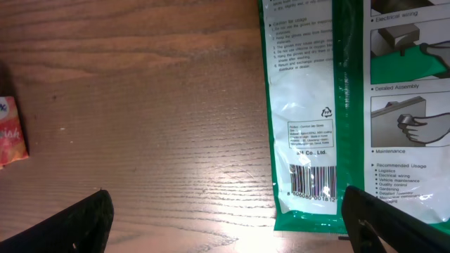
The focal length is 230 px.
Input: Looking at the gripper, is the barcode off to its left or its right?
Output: right
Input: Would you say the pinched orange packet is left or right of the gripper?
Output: left
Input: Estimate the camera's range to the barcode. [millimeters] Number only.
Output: 190
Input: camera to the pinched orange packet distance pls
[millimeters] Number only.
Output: 252
